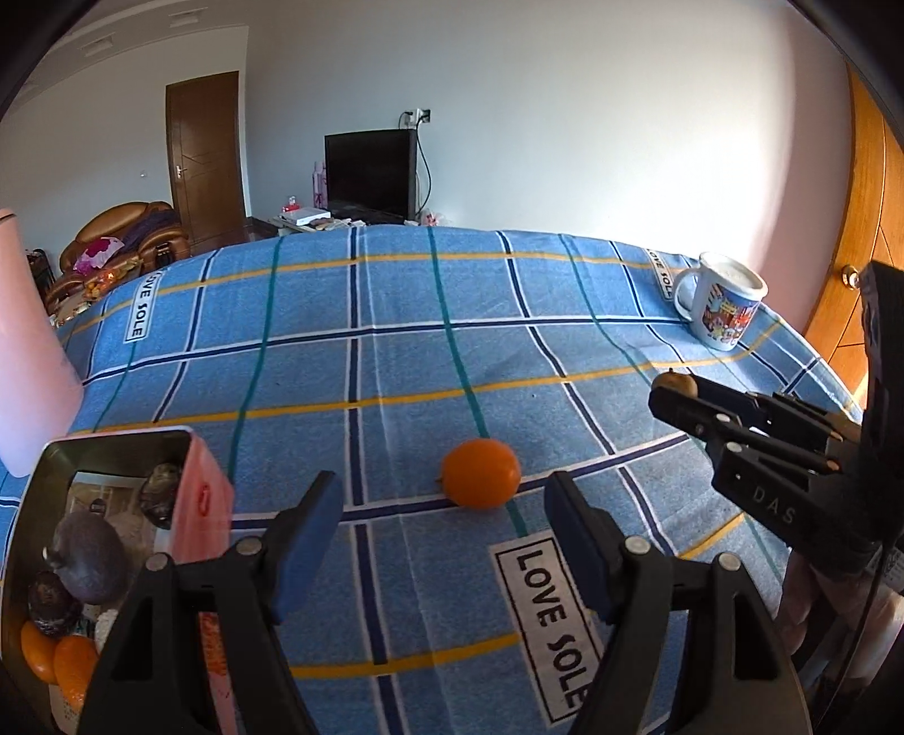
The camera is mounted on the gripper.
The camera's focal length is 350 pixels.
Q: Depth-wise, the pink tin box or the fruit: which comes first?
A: pink tin box
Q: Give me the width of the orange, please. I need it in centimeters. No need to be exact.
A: 4
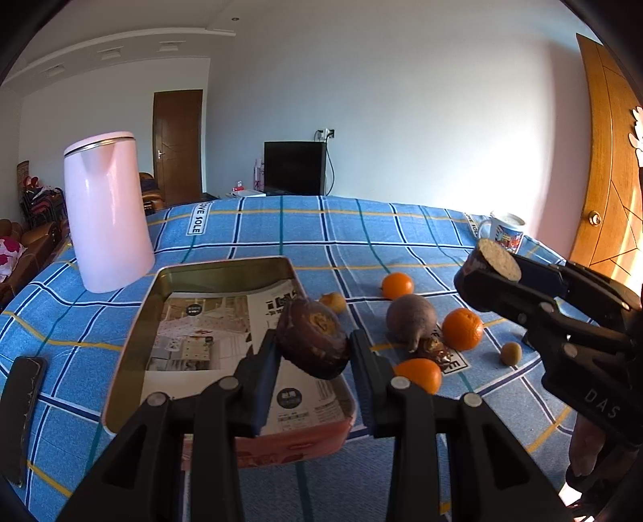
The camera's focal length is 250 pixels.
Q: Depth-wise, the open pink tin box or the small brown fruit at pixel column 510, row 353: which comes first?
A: open pink tin box
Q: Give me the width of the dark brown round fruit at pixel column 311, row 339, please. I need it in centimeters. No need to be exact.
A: 4
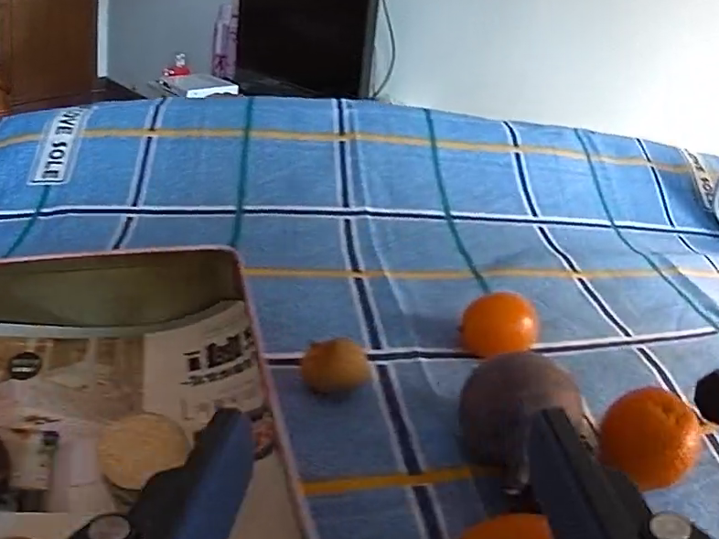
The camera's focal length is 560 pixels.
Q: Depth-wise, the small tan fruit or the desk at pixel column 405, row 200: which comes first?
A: small tan fruit
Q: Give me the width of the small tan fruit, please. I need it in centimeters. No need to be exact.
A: 3
